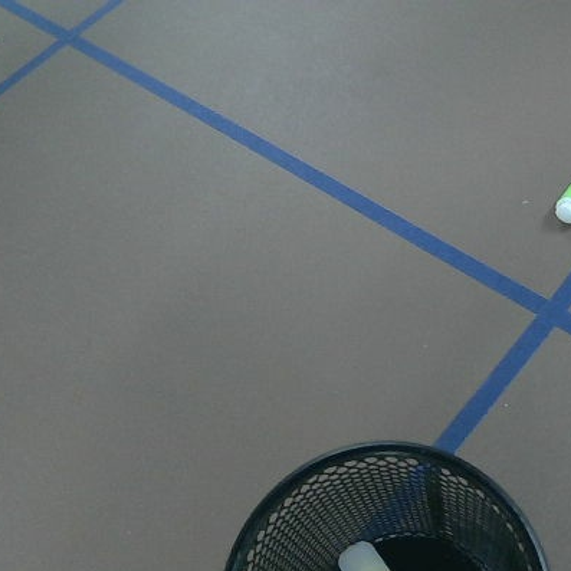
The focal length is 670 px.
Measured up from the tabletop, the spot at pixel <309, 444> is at 0.000 metres.
